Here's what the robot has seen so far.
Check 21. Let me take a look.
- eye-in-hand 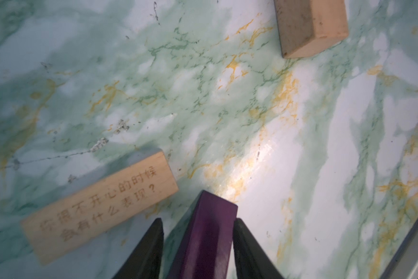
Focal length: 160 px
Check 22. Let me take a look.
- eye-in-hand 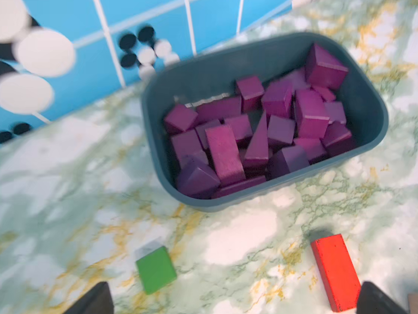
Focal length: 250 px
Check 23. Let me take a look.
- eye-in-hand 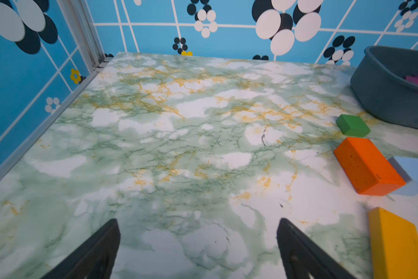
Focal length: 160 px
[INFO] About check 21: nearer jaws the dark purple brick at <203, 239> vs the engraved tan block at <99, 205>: The dark purple brick.
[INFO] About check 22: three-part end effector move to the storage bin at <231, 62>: Right 0.003 meters, up 0.041 meters, forward 0.258 meters.
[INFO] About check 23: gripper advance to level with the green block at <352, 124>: 0.162 meters.
